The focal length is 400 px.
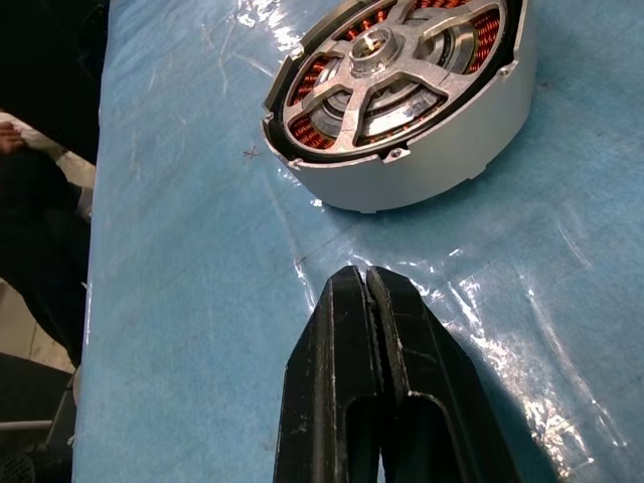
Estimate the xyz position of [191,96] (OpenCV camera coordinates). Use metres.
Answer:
(-0.087, -0.102, 0.272)

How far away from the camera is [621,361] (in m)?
0.09

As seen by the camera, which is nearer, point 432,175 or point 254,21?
point 432,175

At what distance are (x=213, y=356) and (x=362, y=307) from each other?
0.09 meters

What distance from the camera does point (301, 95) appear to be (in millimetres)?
151

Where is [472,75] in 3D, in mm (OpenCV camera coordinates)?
(42, -46, 107)

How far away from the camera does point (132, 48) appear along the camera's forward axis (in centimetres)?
40.5

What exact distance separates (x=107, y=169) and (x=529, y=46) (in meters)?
0.28

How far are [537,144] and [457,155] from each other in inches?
1.19

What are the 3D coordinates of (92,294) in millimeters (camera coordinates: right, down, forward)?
(-127, 28, 223)

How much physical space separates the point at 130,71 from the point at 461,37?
1.157 ft

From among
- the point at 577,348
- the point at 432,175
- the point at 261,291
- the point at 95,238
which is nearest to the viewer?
the point at 577,348

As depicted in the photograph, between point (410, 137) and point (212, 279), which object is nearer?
point (410, 137)

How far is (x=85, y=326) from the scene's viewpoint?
21.3cm

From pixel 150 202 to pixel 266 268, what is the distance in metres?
0.12

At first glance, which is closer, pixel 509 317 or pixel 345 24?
pixel 509 317

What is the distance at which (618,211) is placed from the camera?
99mm

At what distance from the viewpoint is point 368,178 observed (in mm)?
117

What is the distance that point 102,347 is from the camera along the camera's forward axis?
194 millimetres

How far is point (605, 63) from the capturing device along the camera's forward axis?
0.391ft

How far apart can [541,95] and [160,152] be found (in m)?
0.22

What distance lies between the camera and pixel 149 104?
31.0 centimetres

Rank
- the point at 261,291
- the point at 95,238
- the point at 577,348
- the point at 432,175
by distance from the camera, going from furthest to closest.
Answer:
the point at 95,238
the point at 261,291
the point at 432,175
the point at 577,348
